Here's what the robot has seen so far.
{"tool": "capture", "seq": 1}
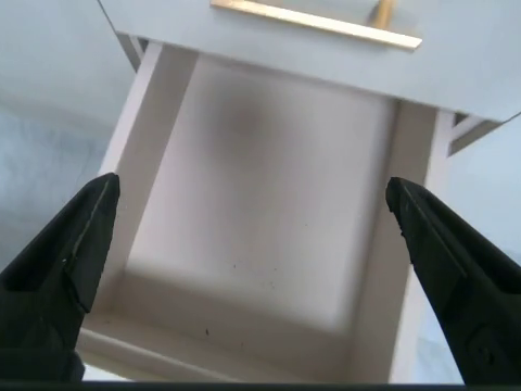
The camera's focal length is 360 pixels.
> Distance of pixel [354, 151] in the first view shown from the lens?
I'd say 49.0 cm.
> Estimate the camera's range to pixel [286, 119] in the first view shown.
I'd say 48.2 cm.
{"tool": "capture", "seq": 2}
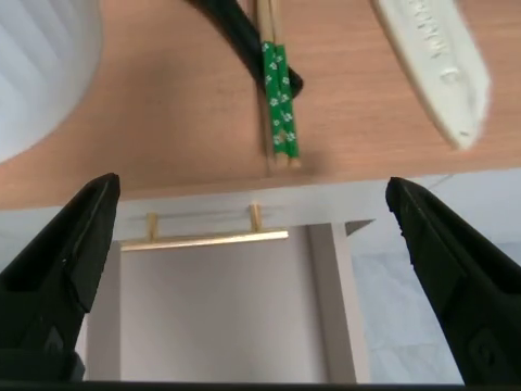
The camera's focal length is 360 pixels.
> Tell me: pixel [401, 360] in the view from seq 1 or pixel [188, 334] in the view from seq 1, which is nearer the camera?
Pixel [401, 360] in the view from seq 1 is in front.
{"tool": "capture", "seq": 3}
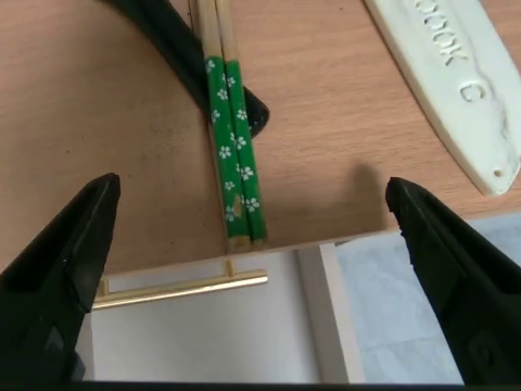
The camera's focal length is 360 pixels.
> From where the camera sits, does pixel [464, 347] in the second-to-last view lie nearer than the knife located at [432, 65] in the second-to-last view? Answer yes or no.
Yes.
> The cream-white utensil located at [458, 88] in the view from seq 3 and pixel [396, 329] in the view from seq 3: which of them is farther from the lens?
Pixel [396, 329] in the view from seq 3 is further.
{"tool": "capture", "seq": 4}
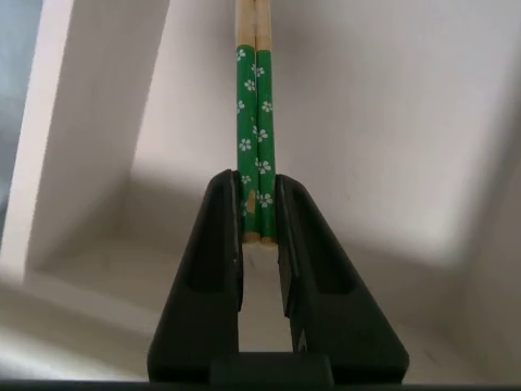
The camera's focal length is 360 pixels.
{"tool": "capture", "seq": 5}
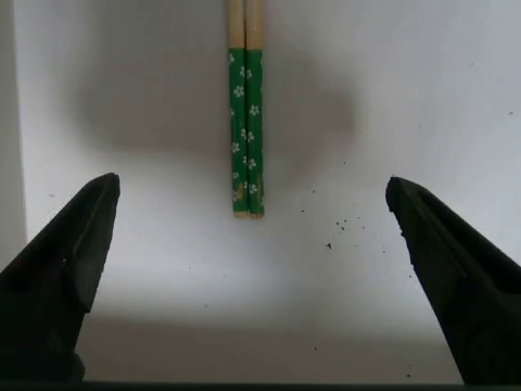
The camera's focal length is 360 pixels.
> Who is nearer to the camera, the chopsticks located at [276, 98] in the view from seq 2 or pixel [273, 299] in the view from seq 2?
The nearer one is the chopsticks located at [276, 98] in the view from seq 2.
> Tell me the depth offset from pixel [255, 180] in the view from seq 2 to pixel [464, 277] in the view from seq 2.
Roughly -10.2 cm.
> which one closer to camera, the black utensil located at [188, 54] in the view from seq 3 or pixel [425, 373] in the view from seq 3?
The black utensil located at [188, 54] in the view from seq 3.
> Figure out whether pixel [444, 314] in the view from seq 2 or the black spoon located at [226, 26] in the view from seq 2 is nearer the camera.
That's pixel [444, 314] in the view from seq 2.
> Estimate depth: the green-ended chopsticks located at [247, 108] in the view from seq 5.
Estimated at 15.2 cm.
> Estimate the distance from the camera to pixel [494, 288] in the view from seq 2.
That's 8.4 cm.
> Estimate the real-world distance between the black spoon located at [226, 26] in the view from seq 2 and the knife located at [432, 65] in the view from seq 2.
About 12.6 cm, straight-line.
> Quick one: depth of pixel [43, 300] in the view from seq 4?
19.8 cm or so.
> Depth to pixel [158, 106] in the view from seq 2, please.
It's 20.4 cm away.
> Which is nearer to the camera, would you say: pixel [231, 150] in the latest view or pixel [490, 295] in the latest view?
Pixel [490, 295] in the latest view is in front.
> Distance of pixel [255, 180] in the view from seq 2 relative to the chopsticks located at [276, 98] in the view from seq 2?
That's roughly 4.6 cm.
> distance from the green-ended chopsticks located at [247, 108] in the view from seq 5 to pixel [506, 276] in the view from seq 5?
~10.6 cm
